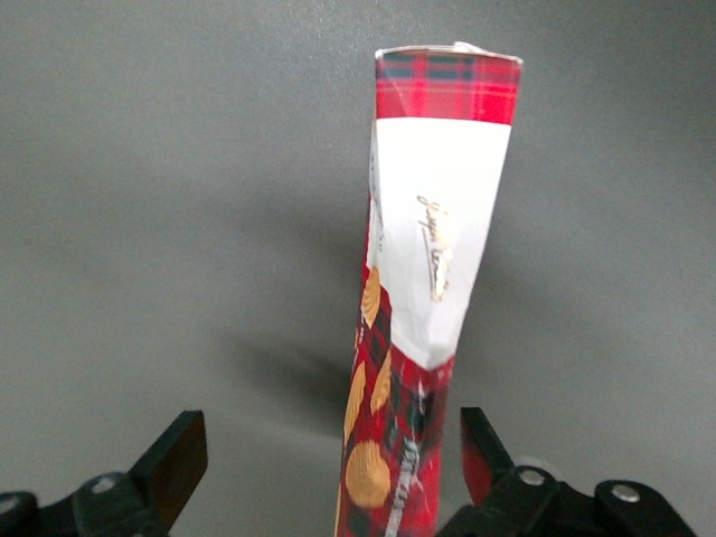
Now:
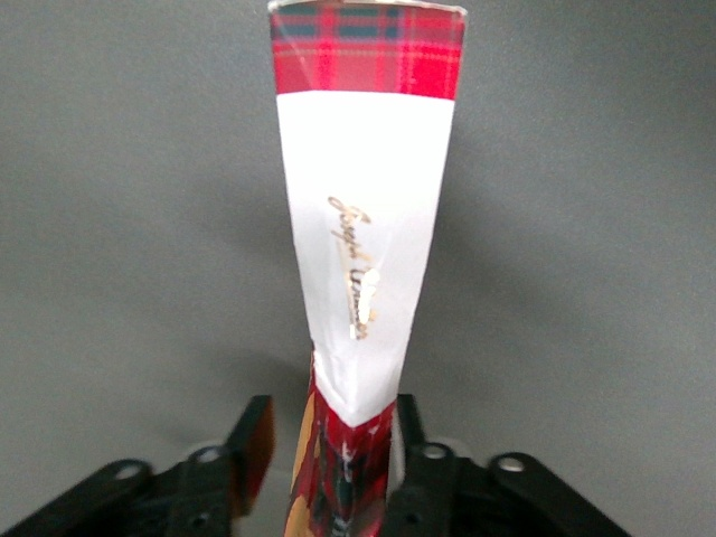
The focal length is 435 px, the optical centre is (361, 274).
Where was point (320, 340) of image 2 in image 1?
[401, 305]
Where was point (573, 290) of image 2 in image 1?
[586, 277]
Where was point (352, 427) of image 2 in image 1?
[428, 371]
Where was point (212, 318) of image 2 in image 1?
[269, 299]
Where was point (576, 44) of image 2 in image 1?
[593, 66]
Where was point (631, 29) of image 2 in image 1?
[640, 55]
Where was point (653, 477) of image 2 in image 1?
[653, 443]
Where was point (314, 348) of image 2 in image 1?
[392, 313]
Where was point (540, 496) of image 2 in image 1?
on the gripper
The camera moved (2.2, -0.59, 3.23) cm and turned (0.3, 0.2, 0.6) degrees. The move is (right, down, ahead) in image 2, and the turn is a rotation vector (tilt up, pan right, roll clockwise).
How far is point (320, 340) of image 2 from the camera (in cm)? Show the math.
Same point in image 1: (401, 305)
Lens distortion: small
With the camera's turn undone = (401, 305) rotated by (-0.3, -0.2, -0.6) degrees = (400, 307)
Parallax in x = 400 - 320 = 80 px
Pixels from centre = 400 - 361 = 39 px
Depth = (focal length * move right - pixels from centre * move ahead) / parallax = (435 * 2.2 - 39 * 3.23) / 80 = (957 - 125.97) / 80 = 831.03 / 80 = 10.4 cm
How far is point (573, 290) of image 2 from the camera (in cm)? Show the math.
Same point in image 1: (586, 277)
Lens distortion: small
With the camera's turn undone = (586, 277) rotated by (-0.3, -0.2, -0.6) degrees = (584, 277)
Parallax in y = 277 - 290 = -13 px
Pixels from centre = 277 - 274 = 3 px
Depth = (focal length * move down - pixels from centre * move ahead) / parallax = (435 * (-0.59) - 3 * 3.23) / (-13) = (-256.65 - 9.69) / (-13) = -266.34 / (-13) = 20.5 cm
